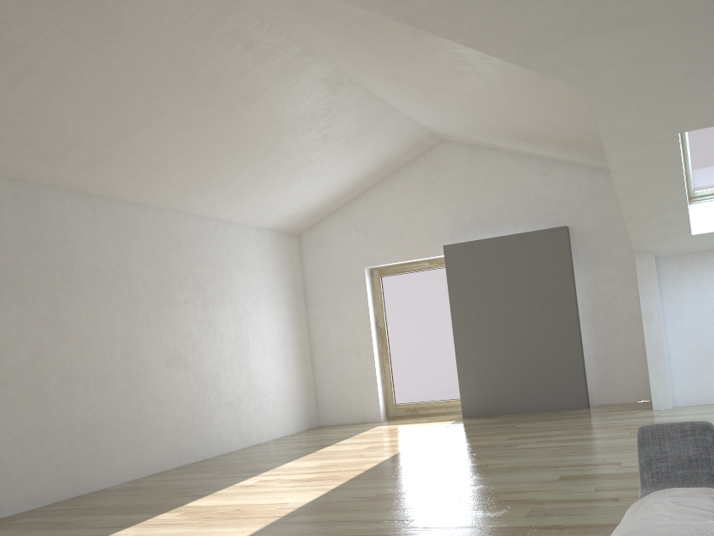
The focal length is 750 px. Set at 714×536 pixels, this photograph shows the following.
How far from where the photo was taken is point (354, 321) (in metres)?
10.6

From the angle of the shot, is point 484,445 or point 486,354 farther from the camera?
point 486,354

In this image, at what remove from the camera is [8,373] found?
6339 millimetres

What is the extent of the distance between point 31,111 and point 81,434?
2.80m

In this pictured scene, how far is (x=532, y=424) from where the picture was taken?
7.84 meters

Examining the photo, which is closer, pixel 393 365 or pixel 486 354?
pixel 486 354

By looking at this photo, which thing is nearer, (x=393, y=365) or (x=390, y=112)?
(x=390, y=112)

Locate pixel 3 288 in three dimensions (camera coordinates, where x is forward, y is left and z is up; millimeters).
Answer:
(6445, 2881, -183)

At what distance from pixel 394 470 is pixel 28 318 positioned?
3.35 metres

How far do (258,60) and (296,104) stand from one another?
0.98 meters

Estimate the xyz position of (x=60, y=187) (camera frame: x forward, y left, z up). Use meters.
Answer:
(7.16, 2.67, 0.72)

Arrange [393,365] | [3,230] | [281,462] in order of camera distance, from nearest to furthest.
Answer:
[3,230] → [281,462] → [393,365]

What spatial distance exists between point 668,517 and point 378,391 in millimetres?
8999

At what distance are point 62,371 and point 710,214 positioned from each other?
6426 millimetres

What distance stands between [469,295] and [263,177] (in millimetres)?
2934

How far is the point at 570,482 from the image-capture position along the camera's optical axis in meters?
4.62

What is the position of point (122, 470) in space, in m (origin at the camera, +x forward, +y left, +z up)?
(7.25, 2.22, -1.93)

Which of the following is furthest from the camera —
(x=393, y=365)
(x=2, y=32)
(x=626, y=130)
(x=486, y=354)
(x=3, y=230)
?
(x=393, y=365)

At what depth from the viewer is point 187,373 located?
27.3 ft

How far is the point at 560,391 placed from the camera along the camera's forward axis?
8944mm

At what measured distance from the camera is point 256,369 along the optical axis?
9.52 m

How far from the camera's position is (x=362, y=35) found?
5.90 m

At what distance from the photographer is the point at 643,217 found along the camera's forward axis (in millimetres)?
7322
